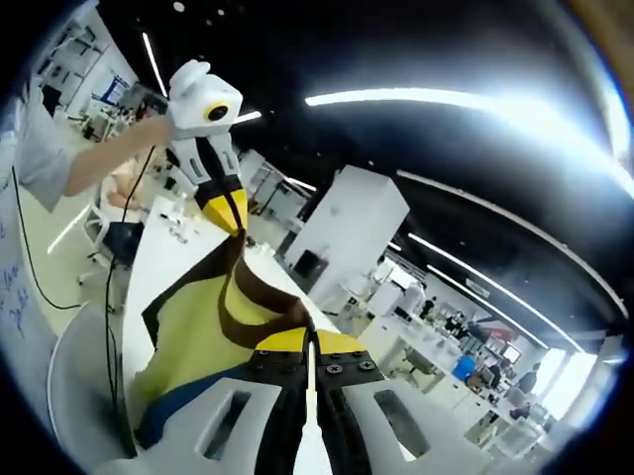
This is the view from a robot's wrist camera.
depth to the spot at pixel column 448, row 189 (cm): 240
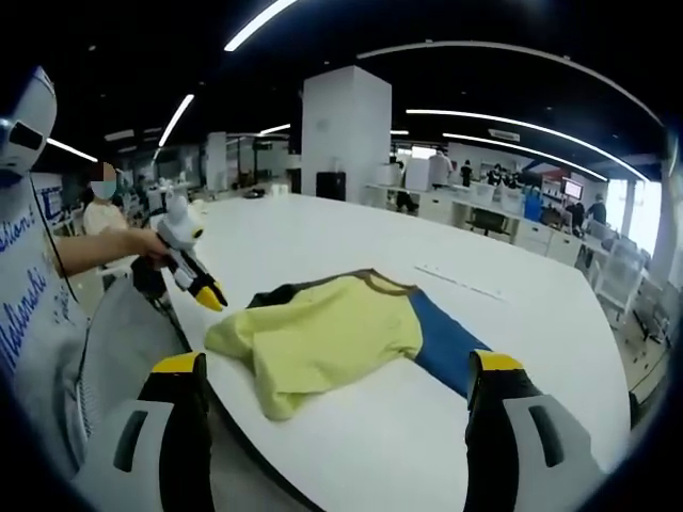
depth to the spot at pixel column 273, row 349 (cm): 30
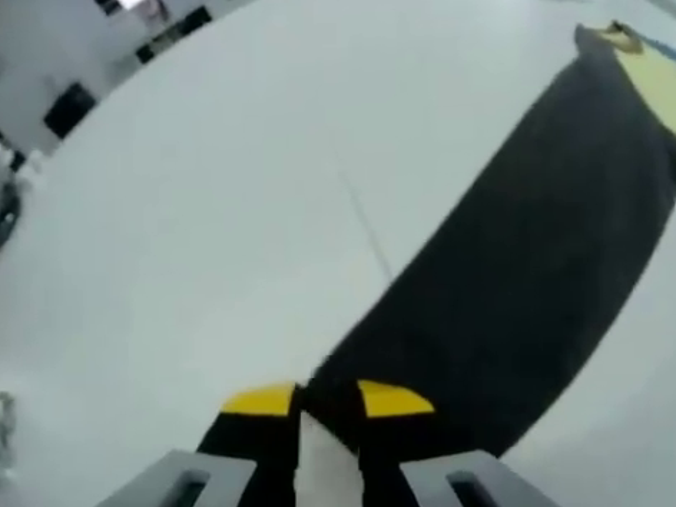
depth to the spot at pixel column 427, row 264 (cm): 15
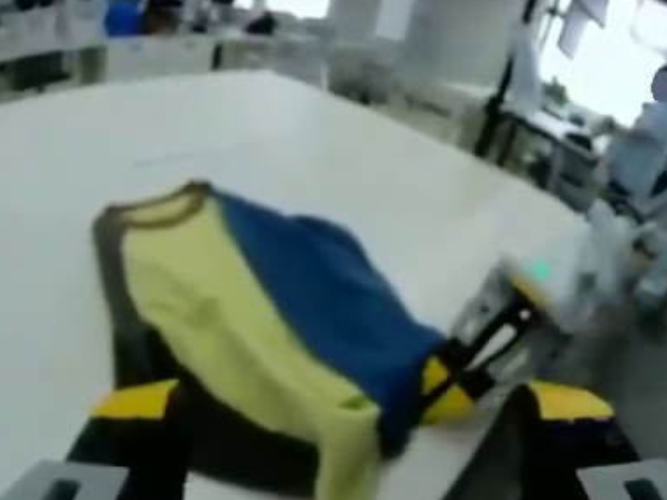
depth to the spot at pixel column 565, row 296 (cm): 18
